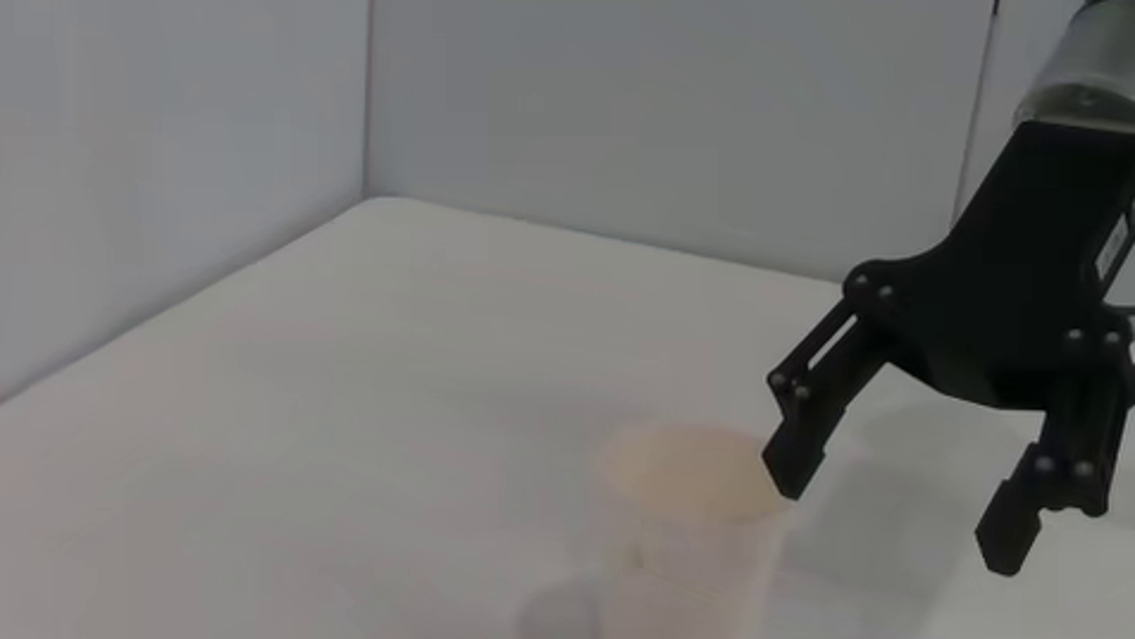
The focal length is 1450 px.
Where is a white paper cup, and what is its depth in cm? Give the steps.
Pixel: (704, 470)
Edge pixels: (604, 565), (773, 565)
Size in pixels = 773 − 604 = 169 px
Real size ≈ 5.8 cm
Distance from the camera = focal length × real size / size in pixels = 1450 × 5.8 / 169 = 49.8 cm
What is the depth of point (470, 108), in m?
0.956
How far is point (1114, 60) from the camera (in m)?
0.473
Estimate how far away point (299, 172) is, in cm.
89.4
